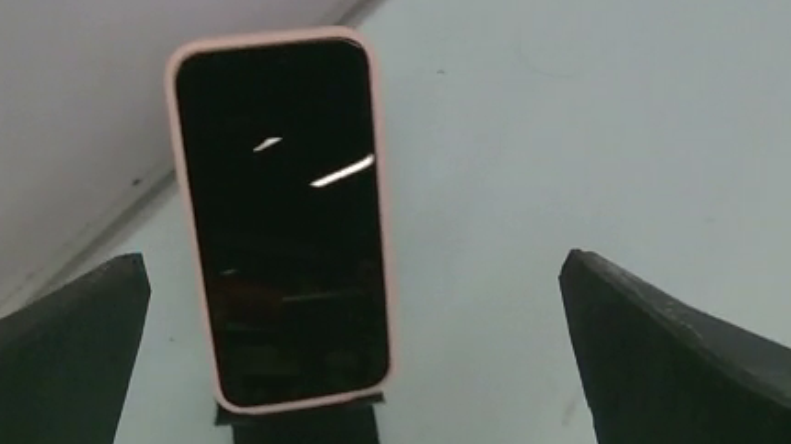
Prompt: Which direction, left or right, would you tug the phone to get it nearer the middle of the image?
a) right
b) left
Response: a

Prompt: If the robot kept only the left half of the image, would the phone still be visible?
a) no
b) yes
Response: b

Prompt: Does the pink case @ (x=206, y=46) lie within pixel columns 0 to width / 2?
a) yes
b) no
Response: a

